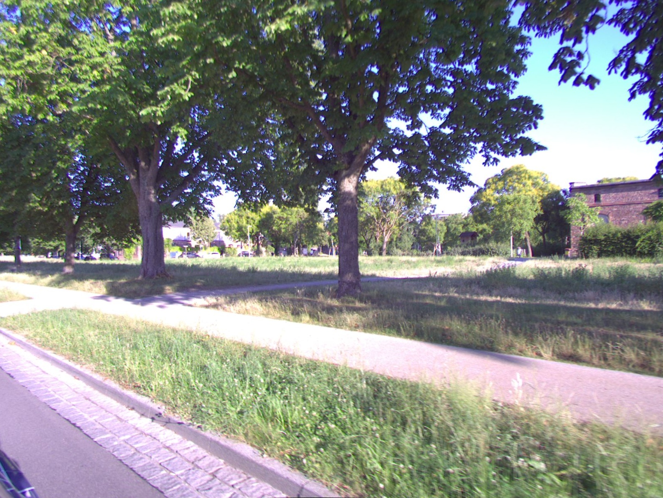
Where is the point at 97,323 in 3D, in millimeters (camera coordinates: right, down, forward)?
(-5152, 1590, 8970)

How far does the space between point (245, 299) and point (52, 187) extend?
1494cm

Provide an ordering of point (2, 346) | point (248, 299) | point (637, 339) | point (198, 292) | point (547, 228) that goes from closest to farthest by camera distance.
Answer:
1. point (637, 339)
2. point (2, 346)
3. point (248, 299)
4. point (198, 292)
5. point (547, 228)

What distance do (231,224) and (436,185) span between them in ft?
159

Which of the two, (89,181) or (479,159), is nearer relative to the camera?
(479,159)

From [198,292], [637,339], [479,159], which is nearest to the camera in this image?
[637,339]

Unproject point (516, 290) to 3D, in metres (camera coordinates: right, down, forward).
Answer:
(4.99, 1.10, 11.30)

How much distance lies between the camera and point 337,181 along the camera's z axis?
989cm

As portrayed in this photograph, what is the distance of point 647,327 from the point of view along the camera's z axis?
637cm

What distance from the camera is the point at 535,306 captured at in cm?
935

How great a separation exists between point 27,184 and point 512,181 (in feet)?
128

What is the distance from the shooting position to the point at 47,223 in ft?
83.0

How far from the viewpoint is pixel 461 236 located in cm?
6009

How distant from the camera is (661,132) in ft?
25.4

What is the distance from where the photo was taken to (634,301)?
887 cm

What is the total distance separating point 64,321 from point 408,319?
25.5ft

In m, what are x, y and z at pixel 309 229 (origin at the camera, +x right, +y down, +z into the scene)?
(-3.08, -2.61, 57.85)

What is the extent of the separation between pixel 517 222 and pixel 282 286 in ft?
90.4

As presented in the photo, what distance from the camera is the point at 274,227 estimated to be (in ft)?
178

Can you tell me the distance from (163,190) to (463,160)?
39.9 feet

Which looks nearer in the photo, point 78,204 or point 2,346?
point 2,346

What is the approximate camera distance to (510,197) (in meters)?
41.2

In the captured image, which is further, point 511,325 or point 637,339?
point 511,325
